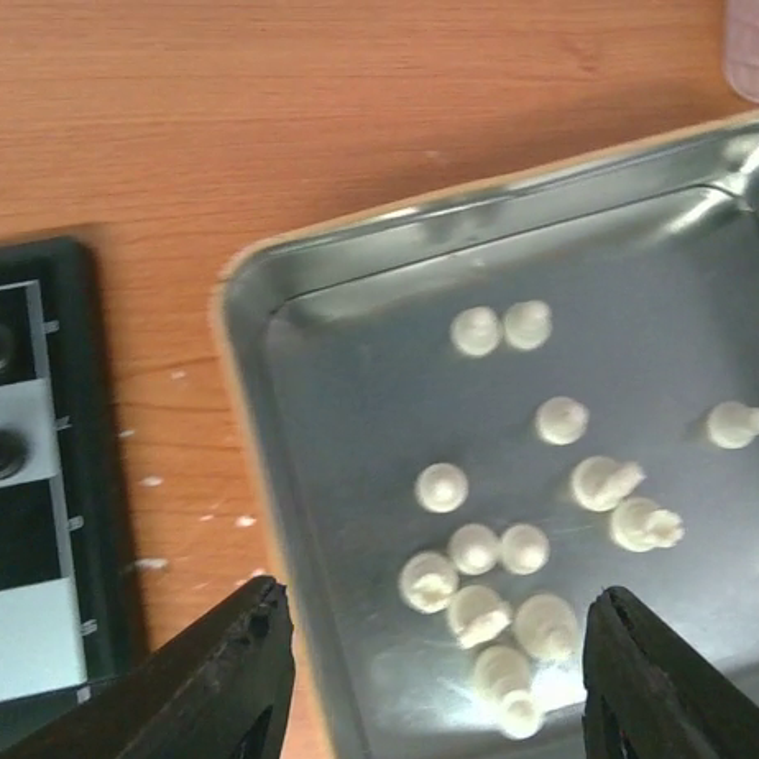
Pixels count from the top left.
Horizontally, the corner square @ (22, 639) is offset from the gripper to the left.
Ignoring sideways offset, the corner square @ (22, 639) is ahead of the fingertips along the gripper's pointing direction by 6.4 centimetres.
